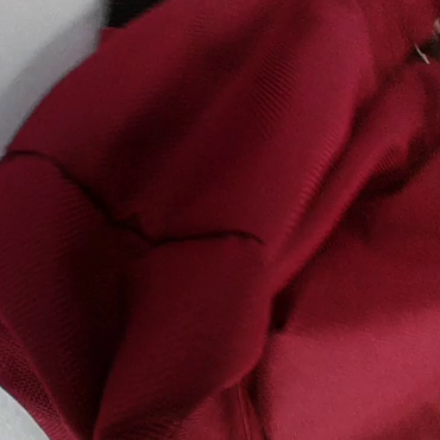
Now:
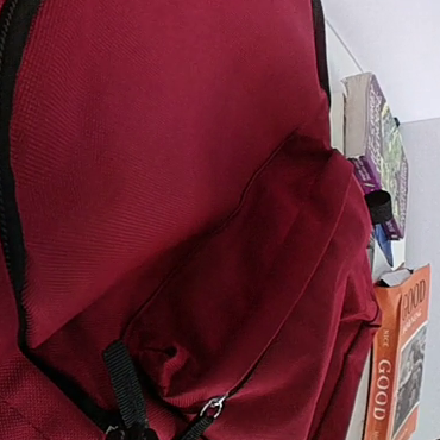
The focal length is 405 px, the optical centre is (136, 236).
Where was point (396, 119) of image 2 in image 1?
out of view
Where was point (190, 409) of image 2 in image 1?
moved
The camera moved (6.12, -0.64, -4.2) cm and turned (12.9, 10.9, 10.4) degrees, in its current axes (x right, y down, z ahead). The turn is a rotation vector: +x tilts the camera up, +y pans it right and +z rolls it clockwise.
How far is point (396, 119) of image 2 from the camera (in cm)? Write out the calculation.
Match in image 1: out of view, so can't triangulate
Estimated depth ≈ 74.1 cm
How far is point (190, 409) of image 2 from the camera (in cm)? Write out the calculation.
Match in image 1: it moved, so can't triangulate
Estimated depth ≈ 16.6 cm
